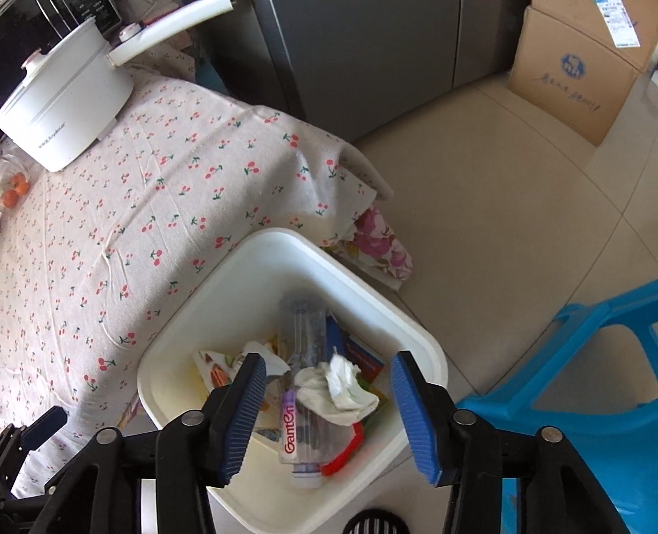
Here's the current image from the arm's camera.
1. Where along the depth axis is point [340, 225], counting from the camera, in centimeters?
27 cm
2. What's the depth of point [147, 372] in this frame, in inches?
9 in
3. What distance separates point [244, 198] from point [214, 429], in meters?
0.20 m
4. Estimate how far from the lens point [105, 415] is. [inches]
8 in
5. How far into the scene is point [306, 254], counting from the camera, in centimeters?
26 cm
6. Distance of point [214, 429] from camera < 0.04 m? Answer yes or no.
no
